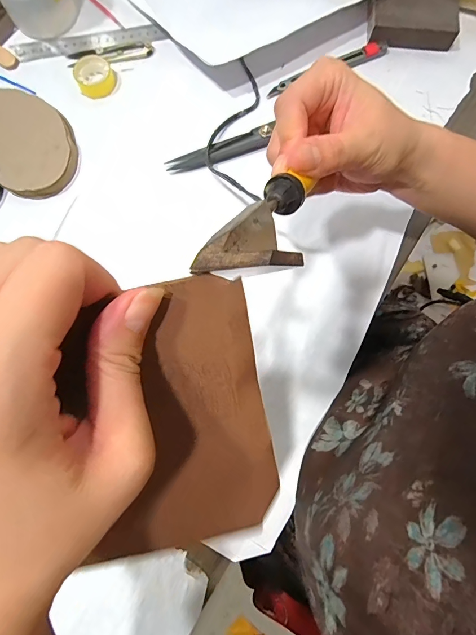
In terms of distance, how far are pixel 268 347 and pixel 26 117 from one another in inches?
15.00

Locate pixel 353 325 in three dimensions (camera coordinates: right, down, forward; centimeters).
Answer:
(11.5, 0.8, 35.9)

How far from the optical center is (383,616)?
16.7 cm

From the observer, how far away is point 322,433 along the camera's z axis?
31.0 centimetres

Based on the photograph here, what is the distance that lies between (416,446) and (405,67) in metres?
0.44

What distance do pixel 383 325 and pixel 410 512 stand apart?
0.33m

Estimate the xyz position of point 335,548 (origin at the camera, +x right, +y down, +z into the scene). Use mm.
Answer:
(55, 130, 201)

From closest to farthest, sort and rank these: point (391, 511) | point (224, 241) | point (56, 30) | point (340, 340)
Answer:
point (224, 241)
point (391, 511)
point (340, 340)
point (56, 30)

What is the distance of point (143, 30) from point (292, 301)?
1.289ft

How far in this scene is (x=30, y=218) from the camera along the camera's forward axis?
0.39 metres

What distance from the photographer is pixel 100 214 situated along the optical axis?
39.0 centimetres

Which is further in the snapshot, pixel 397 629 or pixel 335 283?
pixel 335 283

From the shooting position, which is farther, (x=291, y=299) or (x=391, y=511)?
(x=291, y=299)

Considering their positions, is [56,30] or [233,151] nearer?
[233,151]

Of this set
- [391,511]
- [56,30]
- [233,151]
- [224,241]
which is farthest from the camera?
[56,30]

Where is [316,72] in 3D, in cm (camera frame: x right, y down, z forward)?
(4.5, -14.2, 20.8)

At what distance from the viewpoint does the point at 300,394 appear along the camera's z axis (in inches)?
13.84

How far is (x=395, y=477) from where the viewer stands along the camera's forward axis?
0.677ft

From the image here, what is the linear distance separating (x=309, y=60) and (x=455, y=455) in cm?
46.7

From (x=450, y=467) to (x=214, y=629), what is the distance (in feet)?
3.56

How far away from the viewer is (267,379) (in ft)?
1.17

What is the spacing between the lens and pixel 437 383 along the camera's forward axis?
0.23 m

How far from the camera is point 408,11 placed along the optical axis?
42.1 centimetres
